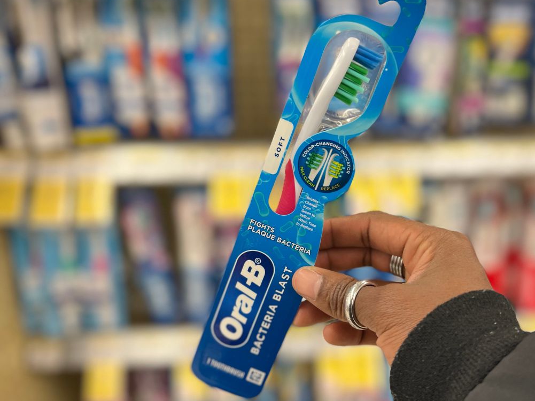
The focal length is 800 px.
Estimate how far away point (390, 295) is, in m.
0.385
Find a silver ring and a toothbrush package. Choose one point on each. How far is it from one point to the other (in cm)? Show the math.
Silver ring: pixel (352, 301), depth ~ 39.3 cm
Toothbrush package: pixel (307, 173), depth ~ 40.2 cm
Difference in the image plane ~ 6.7 cm
Depth difference = 40.2 - 39.3 = 0.9 cm
Total distance = sqrt(difference in the image plane**2 + depth difference**2) = sqrt(6.7**2 + 0.9**2) = 6.8 cm
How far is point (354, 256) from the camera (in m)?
0.468
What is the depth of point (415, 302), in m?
0.380
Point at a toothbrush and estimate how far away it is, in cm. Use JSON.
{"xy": [330, 88], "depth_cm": 39.5}
